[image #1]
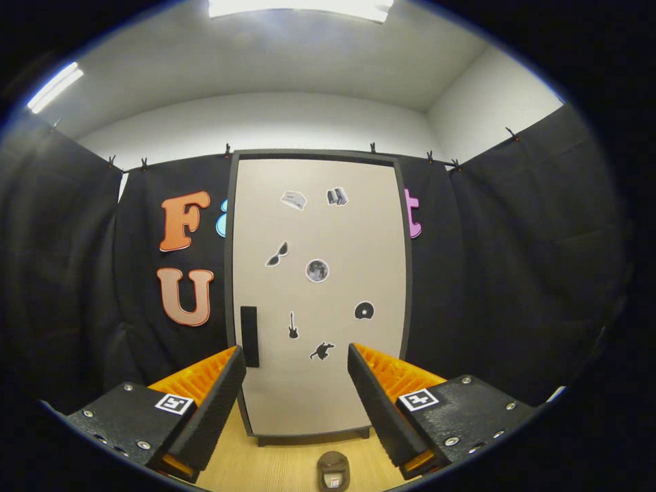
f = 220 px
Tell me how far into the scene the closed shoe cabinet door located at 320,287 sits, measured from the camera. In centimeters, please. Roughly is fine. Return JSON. {"value_cm": 42}
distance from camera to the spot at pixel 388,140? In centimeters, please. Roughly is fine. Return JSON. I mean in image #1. {"value_cm": 161}
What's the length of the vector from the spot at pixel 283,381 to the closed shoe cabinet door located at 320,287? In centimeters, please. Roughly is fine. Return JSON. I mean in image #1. {"value_cm": 24}
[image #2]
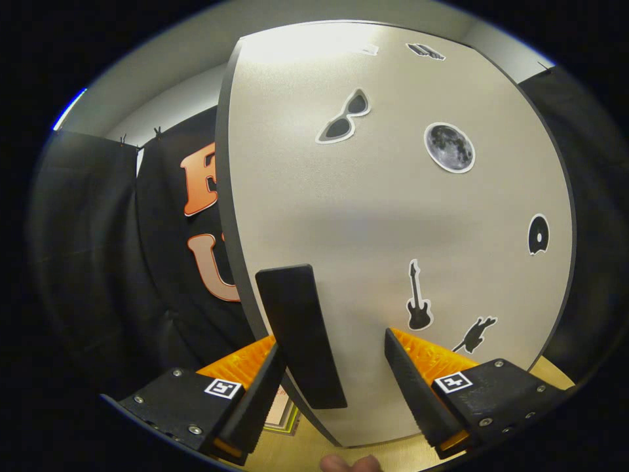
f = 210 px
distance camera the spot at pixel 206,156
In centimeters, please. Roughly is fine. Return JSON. {"value_cm": 68}
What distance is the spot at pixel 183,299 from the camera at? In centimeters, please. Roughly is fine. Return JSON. {"value_cm": 71}
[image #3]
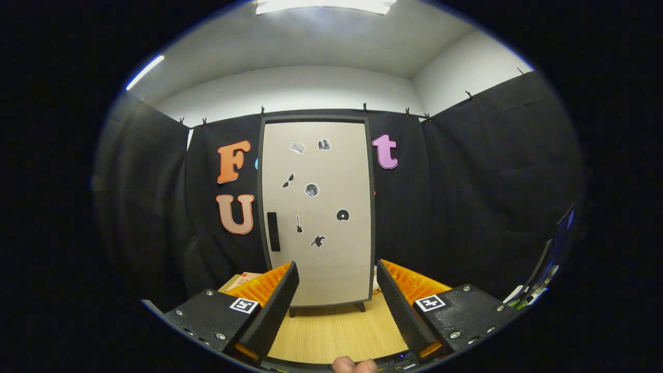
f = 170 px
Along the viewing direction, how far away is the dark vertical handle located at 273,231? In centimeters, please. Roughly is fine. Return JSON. {"value_cm": 42}
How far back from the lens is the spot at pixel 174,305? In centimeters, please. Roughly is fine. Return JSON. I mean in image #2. {"value_cm": 71}
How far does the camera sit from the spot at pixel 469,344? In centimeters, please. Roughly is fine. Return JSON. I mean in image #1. {"value_cm": 82}
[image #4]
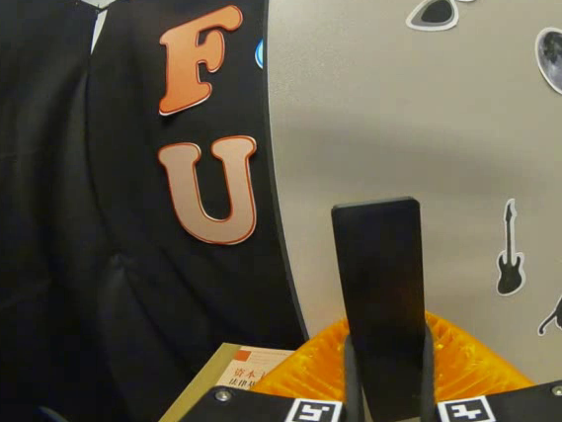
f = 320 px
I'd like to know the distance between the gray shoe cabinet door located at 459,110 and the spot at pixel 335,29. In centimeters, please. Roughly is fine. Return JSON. {"value_cm": 8}
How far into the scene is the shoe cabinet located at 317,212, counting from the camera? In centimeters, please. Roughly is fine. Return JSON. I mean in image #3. {"value_cm": 43}
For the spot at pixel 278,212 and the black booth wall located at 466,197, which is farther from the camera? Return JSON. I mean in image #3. {"value": "black booth wall located at 466,197"}
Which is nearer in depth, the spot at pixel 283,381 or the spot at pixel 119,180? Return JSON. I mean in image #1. {"value": "spot at pixel 283,381"}
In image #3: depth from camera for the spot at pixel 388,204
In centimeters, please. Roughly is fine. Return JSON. {"value_cm": 106}
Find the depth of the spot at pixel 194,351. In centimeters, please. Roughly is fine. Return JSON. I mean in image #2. {"value_cm": 69}
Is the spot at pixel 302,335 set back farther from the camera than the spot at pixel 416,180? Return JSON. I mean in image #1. {"value": false}
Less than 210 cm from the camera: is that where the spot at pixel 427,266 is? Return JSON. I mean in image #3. {"value": true}
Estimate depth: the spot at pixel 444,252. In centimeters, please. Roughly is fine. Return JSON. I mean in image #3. {"value_cm": 95}
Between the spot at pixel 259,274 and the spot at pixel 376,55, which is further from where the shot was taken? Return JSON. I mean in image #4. {"value": "spot at pixel 259,274"}
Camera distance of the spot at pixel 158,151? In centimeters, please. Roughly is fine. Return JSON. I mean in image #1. {"value_cm": 124}
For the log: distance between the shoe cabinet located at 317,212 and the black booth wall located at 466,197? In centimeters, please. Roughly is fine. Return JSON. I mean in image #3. {"value_cm": 97}
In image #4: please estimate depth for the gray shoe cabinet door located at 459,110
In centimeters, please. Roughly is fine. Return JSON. {"value_cm": 13}
